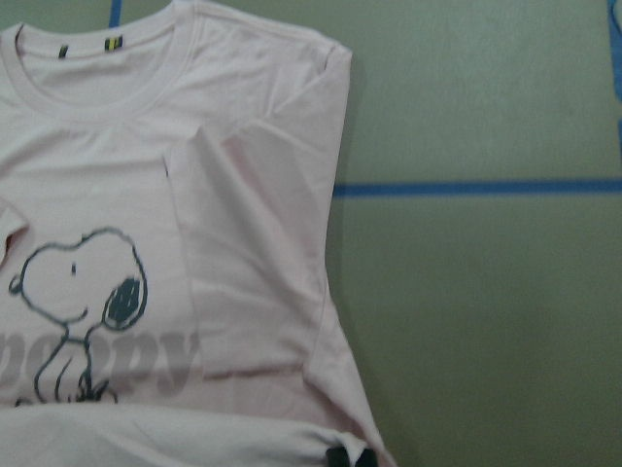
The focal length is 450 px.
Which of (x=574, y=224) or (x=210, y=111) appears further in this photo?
(x=210, y=111)

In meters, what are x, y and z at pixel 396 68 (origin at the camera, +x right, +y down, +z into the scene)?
(0.063, -0.123, 0.338)

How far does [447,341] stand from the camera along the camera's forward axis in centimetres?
29.4

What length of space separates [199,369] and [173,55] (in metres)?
0.25

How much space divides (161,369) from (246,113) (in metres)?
0.20

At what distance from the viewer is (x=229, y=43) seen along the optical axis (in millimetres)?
367

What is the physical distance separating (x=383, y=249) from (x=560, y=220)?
11.7 centimetres

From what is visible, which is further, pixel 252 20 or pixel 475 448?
pixel 252 20

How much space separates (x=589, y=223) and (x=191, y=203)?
27.8 cm

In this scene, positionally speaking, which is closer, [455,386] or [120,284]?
[455,386]

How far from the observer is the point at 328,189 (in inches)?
12.72

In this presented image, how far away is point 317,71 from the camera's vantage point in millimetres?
346

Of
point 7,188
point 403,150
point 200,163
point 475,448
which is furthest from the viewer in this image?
point 7,188

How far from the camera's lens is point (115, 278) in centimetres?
34.3

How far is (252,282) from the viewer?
32.4 centimetres

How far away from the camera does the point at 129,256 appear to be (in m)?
0.34

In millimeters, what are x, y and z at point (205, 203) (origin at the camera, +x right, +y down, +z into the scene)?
(-81, -21, 341)

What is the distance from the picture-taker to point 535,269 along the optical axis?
293mm

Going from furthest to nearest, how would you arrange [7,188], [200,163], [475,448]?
1. [7,188]
2. [200,163]
3. [475,448]

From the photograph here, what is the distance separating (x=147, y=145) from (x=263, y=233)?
12.6 centimetres

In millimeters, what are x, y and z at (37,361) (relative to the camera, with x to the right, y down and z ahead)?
(-208, 98, 340)

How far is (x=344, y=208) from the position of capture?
0.32 m

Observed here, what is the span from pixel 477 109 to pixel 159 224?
250mm
